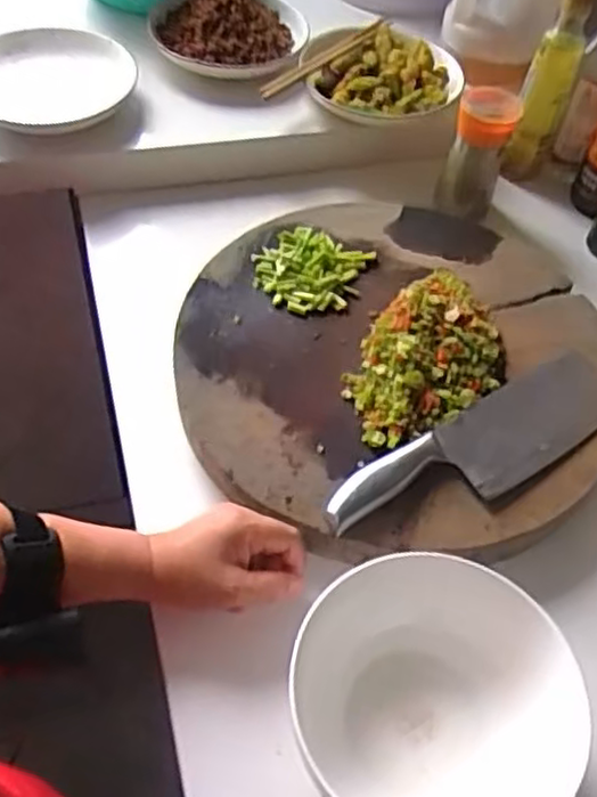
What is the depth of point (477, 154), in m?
0.798
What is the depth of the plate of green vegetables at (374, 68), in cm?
87.4
